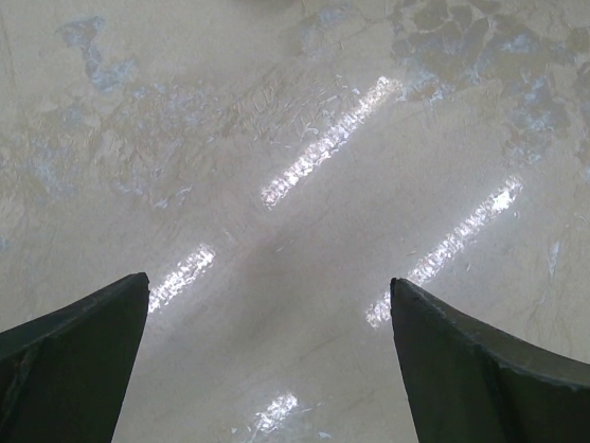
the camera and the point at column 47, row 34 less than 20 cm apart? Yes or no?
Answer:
No
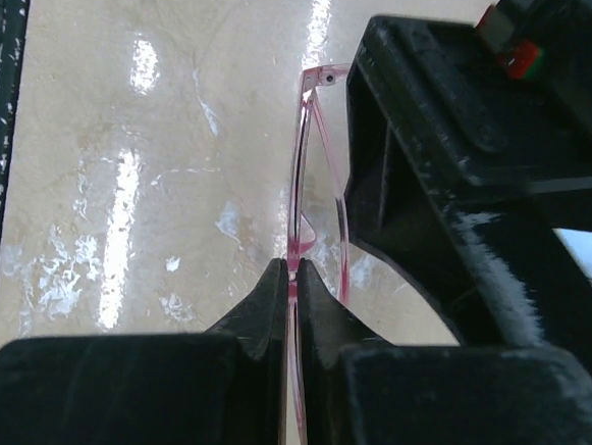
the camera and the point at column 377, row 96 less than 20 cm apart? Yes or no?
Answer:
Yes
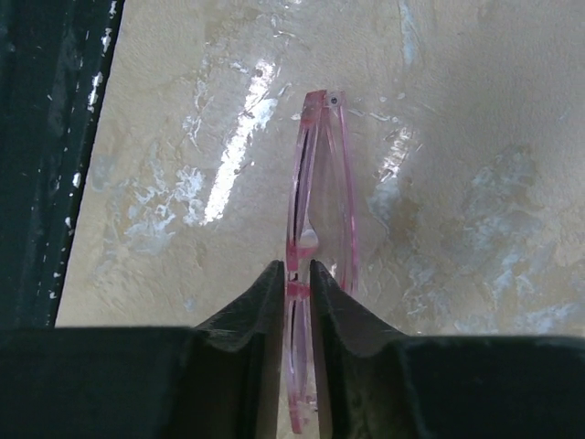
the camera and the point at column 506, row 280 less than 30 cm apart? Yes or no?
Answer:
Yes
